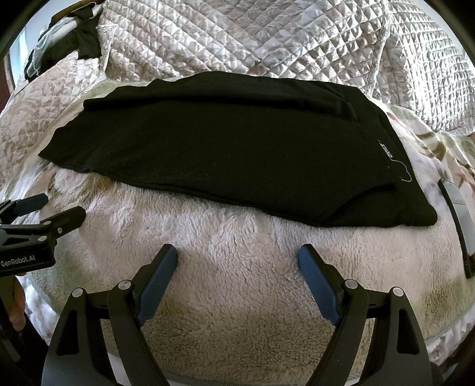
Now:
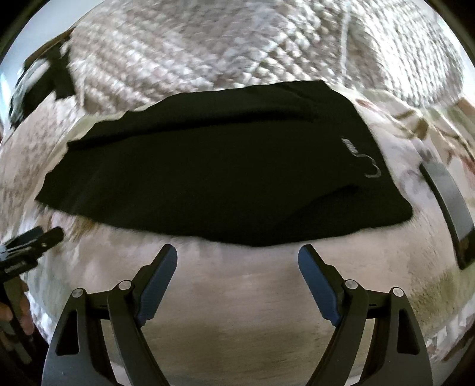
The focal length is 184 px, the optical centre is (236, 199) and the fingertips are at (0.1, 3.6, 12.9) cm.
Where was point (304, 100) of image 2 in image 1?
[342, 100]
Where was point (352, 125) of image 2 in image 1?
[386, 133]
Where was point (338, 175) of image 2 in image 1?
[379, 174]
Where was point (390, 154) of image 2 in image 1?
[417, 166]
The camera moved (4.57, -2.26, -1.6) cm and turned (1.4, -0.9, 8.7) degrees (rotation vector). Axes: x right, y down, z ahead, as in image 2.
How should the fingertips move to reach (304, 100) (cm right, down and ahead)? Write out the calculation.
In image 1: (342, 100)
Lens distortion: too large to triangulate
Depth ≈ 25.5 cm
Right of the camera ≈ 11.2 cm
Down from the camera ≈ -16.2 cm
From the fingertips = (right, down, depth) - fingertips = (11.2, -16.2, 25.5) - (0.1, 3.6, 12.9) = (11.1, -19.8, 12.6) cm
Would closing now pinch that exact spot? no
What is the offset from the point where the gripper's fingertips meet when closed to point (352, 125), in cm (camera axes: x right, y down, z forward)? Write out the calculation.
In image 1: (386, 133)
Lens distortion: too large to triangulate
Depth ≈ 21.2 cm
Right of the camera ≈ 17.1 cm
Down from the camera ≈ -10.8 cm
From the fingertips = (right, down, depth) - fingertips = (17.1, -10.8, 21.2) - (0.1, 3.6, 12.9) = (17.0, -14.4, 8.3) cm
Would closing now pinch that exact spot? no
